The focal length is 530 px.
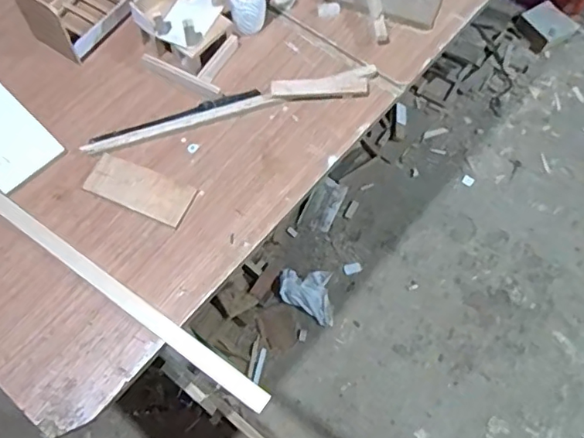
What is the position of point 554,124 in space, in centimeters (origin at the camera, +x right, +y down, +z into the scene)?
(85.1, -30.3, 182.2)

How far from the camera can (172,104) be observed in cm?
97.1

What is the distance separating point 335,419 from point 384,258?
0.48m

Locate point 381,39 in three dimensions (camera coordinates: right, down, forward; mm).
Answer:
(160, -323, 999)

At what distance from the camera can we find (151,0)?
951 millimetres

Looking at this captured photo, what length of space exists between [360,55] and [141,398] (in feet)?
3.27

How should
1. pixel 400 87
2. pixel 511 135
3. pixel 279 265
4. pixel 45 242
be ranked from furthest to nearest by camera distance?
pixel 511 135 → pixel 279 265 → pixel 400 87 → pixel 45 242

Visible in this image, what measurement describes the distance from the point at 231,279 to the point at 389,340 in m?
0.47

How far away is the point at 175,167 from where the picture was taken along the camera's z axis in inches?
34.69

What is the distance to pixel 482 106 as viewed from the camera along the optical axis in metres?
1.83

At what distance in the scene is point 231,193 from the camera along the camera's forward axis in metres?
0.86

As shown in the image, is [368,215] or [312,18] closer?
[312,18]

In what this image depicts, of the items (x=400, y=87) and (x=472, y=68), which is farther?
(x=472, y=68)

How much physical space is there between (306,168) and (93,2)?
552 mm

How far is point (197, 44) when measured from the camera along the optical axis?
0.93 metres

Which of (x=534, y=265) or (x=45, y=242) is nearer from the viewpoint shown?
(x=45, y=242)

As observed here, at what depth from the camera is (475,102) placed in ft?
6.03

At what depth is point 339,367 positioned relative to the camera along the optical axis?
4.788 feet

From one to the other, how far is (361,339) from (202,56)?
89.3cm

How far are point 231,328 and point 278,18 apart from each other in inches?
32.38

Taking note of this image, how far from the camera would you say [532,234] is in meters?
1.66

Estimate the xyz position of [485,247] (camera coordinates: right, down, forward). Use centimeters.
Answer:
(57.2, 8.7, 163.0)

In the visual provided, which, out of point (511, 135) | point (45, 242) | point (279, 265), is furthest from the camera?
point (511, 135)
